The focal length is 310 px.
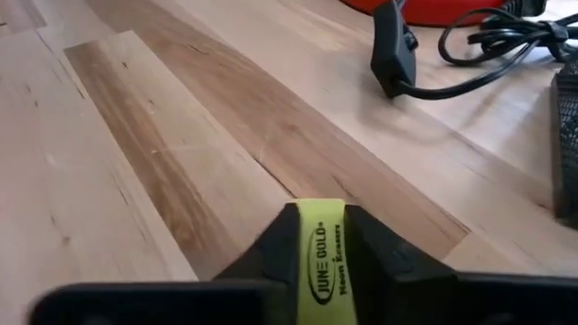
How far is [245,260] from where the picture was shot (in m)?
0.066

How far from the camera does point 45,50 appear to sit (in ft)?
0.608

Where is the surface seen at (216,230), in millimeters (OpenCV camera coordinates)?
(-27, 25, 113)

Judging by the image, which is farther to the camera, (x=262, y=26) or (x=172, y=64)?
(x=262, y=26)

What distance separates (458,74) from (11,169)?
23.0 centimetres

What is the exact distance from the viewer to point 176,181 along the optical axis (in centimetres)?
12.6

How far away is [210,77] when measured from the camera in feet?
0.564

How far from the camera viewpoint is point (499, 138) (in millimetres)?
148

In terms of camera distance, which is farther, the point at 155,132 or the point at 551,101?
the point at 551,101

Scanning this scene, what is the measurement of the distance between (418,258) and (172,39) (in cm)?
19.4

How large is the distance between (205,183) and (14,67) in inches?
5.67

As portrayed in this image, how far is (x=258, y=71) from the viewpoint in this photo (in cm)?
17.7

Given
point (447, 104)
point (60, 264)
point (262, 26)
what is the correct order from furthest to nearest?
point (262, 26) > point (447, 104) > point (60, 264)

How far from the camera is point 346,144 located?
0.142 m

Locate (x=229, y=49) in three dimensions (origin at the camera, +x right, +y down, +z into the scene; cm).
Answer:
(-3.7, -7.0, 19.1)

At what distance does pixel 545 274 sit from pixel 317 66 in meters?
0.143

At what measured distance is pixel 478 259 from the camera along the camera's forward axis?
0.356 feet

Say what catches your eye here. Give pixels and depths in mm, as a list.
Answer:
- yellow eraser (326, 259): 95 mm
